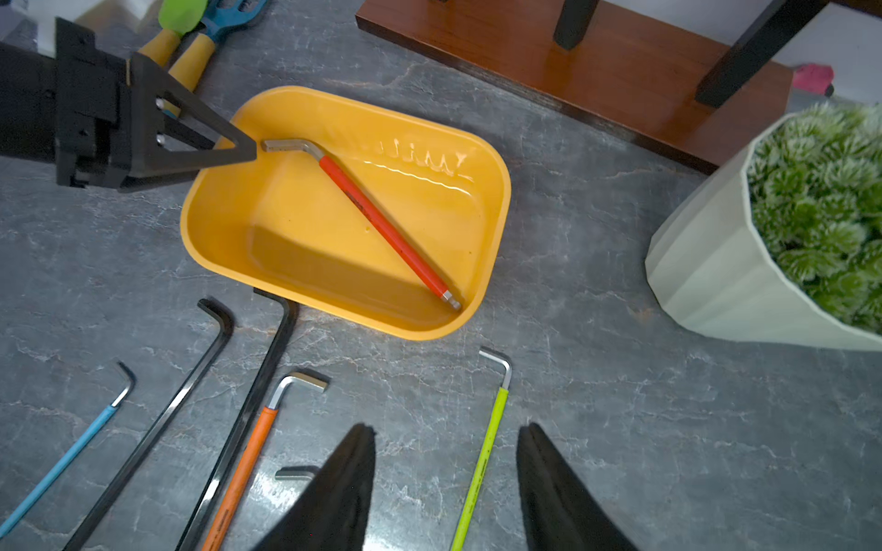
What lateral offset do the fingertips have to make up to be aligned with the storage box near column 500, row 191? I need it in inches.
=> 1.8 in right
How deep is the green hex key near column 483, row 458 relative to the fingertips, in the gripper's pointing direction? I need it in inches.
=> 3.7 in
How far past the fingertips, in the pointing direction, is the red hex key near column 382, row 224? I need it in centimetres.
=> 21.4 cm
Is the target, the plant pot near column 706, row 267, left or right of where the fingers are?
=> Right
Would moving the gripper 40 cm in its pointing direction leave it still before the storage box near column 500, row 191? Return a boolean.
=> False
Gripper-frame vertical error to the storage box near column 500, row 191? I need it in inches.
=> 1.1 in up
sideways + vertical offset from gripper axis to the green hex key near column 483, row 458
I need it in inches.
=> 1.3 in right, 5.8 in down
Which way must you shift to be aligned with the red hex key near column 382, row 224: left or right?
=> Left
